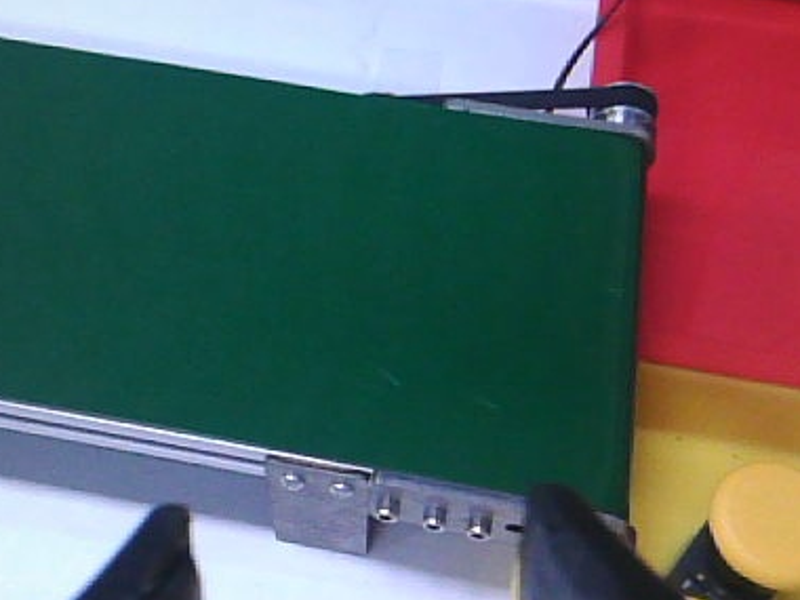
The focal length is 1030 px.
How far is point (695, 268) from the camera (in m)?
0.44
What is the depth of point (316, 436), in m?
0.32
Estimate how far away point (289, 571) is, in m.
0.37
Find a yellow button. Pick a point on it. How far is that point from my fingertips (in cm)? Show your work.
Where the fingertips would meet: pixel (375, 578), depth ~ 11.7 cm
Yellow button: pixel (773, 523), depth ~ 30.1 cm
Forward = object depth - fingertip depth = 30.1 - 11.7 = 18.4 cm
Right of the fingertips ~ 11.9 cm
Down from the fingertips ~ 3.4 cm
Total distance = sqrt(forward**2 + right**2 + down**2) = sqrt(18.4**2 + 11.9**2 + 3.4**2) = 22.2 cm
